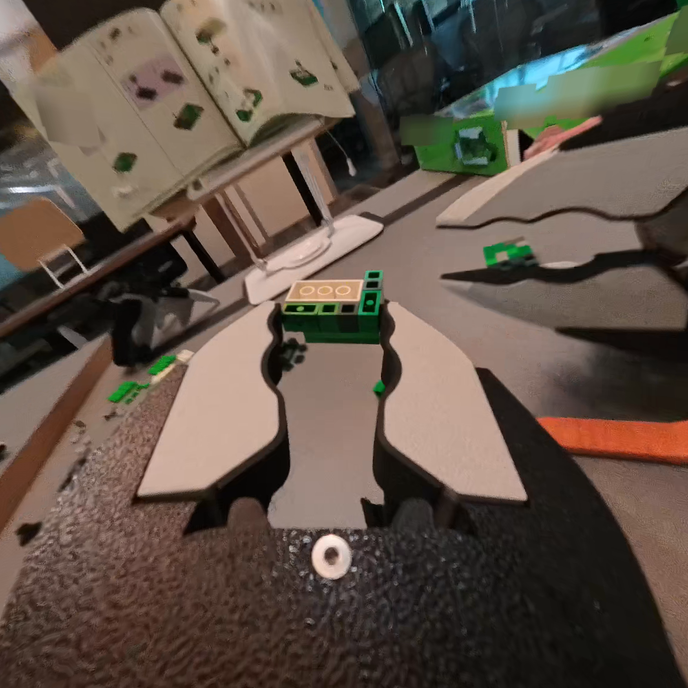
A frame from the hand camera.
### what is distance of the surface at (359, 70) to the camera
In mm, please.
The depth is 3275 millimetres.

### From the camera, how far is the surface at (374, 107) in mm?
Somewhere near 3310 millimetres.

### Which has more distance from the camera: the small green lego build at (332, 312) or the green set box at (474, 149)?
The green set box, I'd say.

